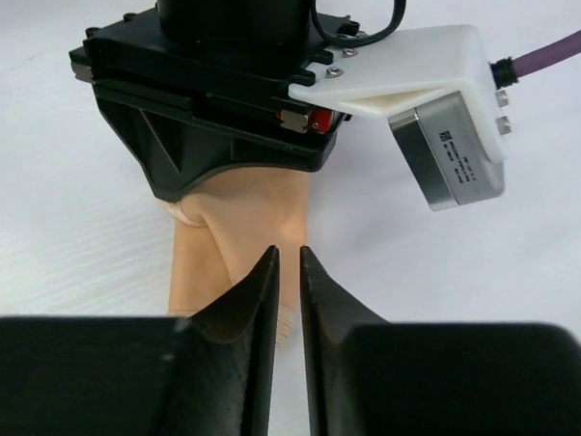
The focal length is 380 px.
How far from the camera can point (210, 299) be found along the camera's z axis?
21.3 centimetres

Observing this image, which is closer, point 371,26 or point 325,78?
point 325,78

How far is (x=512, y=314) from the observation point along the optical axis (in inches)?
10.02

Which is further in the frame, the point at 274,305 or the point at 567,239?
the point at 567,239

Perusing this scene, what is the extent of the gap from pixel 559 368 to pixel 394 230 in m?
0.233

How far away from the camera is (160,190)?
200 mm

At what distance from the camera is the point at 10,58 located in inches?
9.44

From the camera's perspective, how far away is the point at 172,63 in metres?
0.125

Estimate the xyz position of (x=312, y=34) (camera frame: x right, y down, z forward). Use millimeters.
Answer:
(8, -71, 143)

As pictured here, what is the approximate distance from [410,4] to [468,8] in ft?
0.207

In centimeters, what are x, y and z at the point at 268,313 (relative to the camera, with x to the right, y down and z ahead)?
(-0.6, 2.4, 9.5)

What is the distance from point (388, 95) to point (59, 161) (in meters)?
0.203

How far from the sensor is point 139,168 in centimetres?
23.5

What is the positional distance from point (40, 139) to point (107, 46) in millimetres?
134

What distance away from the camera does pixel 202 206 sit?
0.210 metres

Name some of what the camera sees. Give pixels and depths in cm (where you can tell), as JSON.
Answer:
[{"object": "peach-orange cloth napkin", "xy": [255, 217]}, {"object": "white tabletop", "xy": [62, 213], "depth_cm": 21.8}]

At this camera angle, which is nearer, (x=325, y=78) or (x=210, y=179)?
(x=325, y=78)

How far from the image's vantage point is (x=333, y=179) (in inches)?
10.26
